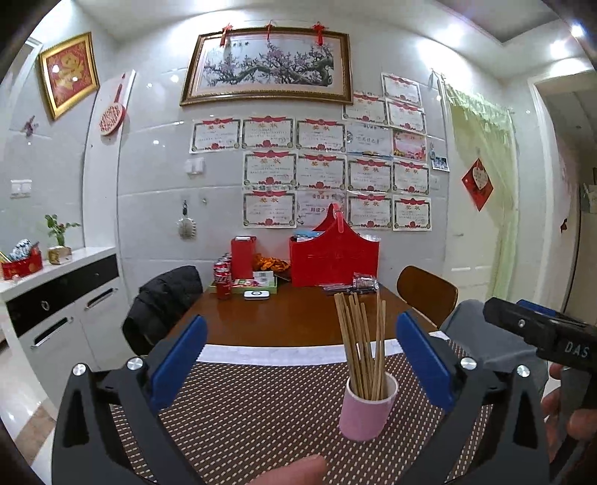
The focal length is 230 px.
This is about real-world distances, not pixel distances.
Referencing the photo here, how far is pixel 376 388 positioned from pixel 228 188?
3.576 ft

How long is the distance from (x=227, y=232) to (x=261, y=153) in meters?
0.444

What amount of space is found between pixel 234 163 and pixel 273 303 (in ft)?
2.404

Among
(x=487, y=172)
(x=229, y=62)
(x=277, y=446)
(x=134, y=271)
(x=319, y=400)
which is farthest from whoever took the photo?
(x=487, y=172)

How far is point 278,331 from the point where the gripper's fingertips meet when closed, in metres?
0.562

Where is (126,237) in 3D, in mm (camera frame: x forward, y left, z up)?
(1097, 1048, 74)

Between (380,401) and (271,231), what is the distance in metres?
1.007

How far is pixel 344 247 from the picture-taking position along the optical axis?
3.326 feet

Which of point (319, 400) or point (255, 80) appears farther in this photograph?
point (255, 80)

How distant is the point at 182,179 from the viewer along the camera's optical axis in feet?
3.546

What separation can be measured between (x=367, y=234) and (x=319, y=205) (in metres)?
0.308

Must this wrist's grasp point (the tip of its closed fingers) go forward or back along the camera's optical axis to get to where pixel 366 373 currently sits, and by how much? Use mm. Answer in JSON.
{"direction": "forward", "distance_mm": 190}

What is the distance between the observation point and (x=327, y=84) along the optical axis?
3.393 ft

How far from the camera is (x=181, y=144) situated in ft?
3.410

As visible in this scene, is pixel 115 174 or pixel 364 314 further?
pixel 115 174

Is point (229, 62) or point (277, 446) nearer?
point (277, 446)

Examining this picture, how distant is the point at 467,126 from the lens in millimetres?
1162

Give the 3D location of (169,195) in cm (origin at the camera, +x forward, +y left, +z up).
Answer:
(108.7, 71.5, 29.7)

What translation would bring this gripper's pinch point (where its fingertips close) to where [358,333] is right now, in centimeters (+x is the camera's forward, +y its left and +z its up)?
(21.0, -9.2, -9.8)

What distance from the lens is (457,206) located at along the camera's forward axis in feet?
4.376

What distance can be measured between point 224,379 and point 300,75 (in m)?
1.397

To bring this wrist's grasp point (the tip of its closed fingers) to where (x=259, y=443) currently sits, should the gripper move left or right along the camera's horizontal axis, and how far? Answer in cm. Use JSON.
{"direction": "left", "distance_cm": 6.6}

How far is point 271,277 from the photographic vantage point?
1052 millimetres

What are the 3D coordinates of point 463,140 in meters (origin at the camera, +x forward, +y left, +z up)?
(1.240, -1.213, 0.810)

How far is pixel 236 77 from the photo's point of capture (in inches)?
38.60

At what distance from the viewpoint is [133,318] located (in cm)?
53.0

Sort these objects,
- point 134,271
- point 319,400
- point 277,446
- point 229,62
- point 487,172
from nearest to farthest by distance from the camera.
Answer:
point 277,446 < point 319,400 < point 229,62 < point 134,271 < point 487,172
